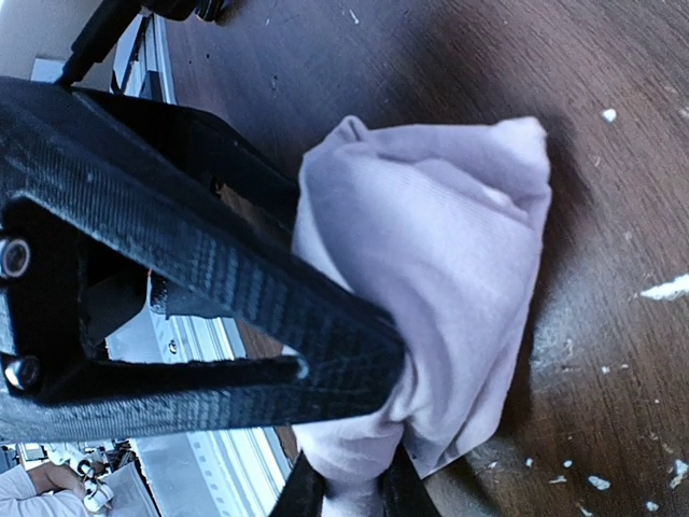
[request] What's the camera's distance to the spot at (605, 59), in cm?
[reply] Roughly 5.5 cm
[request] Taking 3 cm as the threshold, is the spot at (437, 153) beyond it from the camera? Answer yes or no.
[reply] Yes
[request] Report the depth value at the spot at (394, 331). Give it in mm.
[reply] Roughly 62 mm
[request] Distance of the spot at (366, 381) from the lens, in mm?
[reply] Roughly 61 mm
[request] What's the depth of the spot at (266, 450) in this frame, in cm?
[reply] Roughly 16.0 cm
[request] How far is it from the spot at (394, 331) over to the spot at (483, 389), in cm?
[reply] Roughly 2.9 cm
